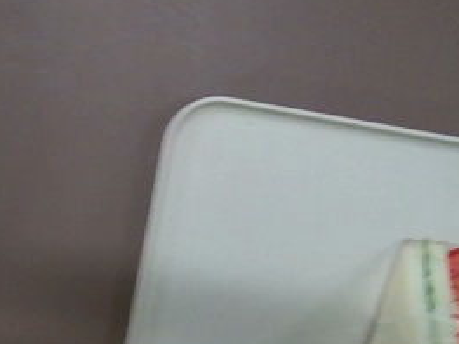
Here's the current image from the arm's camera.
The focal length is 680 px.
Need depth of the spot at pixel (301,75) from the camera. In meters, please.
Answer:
about 0.443 meters
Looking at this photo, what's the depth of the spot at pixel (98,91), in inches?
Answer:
about 17.0 inches
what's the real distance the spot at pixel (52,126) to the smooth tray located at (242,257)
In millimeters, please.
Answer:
about 150 millimeters
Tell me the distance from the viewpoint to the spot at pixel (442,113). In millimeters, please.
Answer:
about 452 millimeters
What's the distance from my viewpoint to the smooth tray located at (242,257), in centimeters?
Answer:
about 44.7 centimeters
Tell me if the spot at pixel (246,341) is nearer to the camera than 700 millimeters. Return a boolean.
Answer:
true
